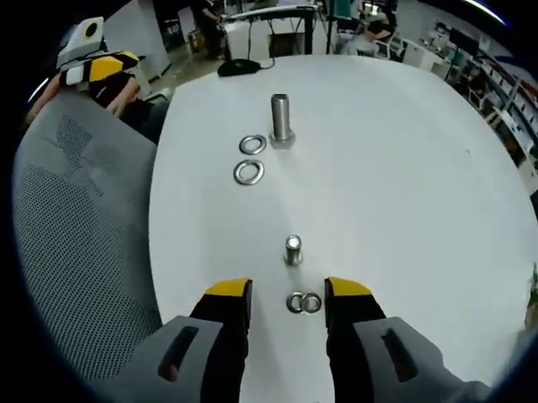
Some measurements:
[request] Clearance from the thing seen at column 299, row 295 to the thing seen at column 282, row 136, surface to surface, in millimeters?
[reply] about 162 mm
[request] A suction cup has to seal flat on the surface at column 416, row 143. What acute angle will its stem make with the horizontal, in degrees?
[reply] about 90 degrees
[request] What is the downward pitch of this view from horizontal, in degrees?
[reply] about 62 degrees
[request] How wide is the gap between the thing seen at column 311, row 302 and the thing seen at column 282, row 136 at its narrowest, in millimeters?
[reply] about 164 mm
